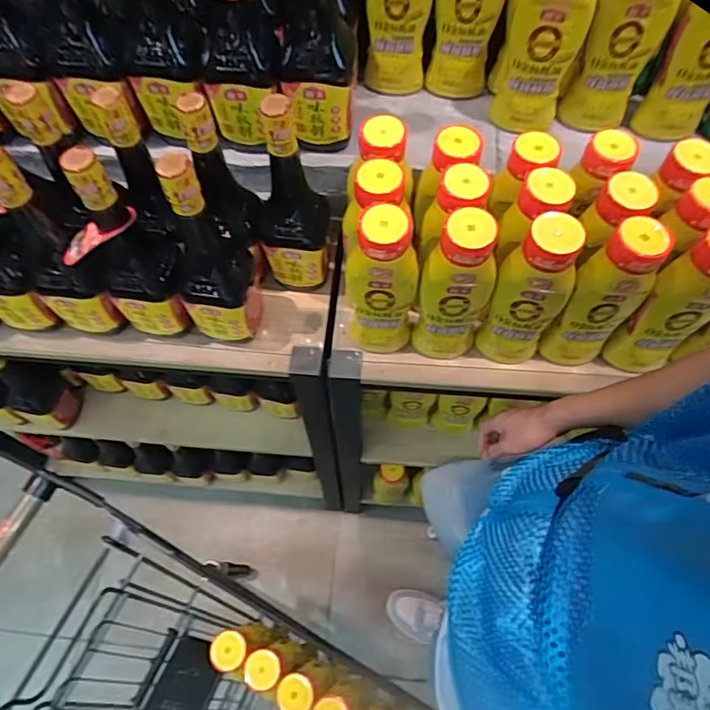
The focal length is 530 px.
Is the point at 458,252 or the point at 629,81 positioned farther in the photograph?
the point at 629,81

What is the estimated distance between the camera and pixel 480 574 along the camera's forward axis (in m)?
0.542

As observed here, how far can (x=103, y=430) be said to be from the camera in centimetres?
99.9

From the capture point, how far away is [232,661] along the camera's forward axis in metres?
0.744

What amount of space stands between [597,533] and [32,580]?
1.417 meters

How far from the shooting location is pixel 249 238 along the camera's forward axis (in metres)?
0.660

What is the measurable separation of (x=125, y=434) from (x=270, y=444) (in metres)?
0.273

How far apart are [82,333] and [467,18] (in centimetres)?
62.3

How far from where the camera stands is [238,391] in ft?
3.109

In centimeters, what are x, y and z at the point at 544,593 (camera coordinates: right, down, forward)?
(15.5, 19.5, 43.4)

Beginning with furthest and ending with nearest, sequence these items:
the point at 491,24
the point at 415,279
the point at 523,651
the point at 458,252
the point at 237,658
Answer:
the point at 237,658
the point at 491,24
the point at 415,279
the point at 458,252
the point at 523,651

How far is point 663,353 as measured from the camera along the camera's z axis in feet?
2.120

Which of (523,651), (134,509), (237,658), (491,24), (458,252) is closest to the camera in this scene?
(523,651)

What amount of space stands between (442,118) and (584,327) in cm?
33.4

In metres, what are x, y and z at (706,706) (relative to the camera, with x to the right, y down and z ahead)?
(0.165, 0.165, 0.250)

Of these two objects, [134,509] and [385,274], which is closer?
[385,274]

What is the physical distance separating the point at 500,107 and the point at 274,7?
298 mm

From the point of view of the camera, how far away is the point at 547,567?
1.440 feet

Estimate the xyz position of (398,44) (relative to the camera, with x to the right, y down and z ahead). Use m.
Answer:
(0.055, -0.389, 0.665)

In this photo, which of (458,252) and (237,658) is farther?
(237,658)

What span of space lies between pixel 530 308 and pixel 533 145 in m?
0.173

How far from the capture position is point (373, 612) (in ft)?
4.316

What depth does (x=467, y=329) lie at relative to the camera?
63.9 centimetres
